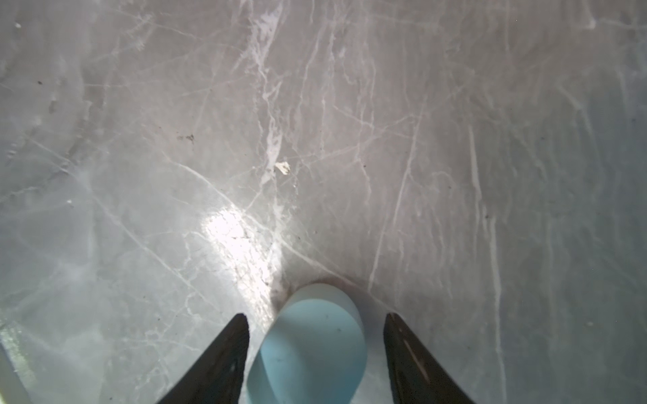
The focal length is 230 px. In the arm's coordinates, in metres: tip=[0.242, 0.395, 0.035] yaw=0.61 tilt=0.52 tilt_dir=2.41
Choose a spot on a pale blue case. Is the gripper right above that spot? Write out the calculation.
Pale blue case: at (312, 349)
Spot straight below the gripper: (313, 324)
Gap right in the picture ≈ 0.000 m
Gap up in the picture ≈ -0.006 m
Picture right, in the arm's axes = (cos(yaw), sin(yaw)) = (cos(0.61), sin(0.61)) = (0.820, 0.573)
Picture up, in the arm's axes = (-sin(yaw), cos(yaw)) = (-0.573, 0.820)
Move = gap right × picture right + gap up × picture up = 0.000 × (0.820, 0.573) + (-0.006) × (-0.573, 0.820) = (0.003, -0.005) m
Goal = tip + move = (0.242, 0.395) + (0.003, -0.005) = (0.245, 0.390) m
Length of the move = √(0.003² + (-0.005)²) = 0.006 m
Lined up (within 0.02 m)? 0.006 < 0.02, so yes
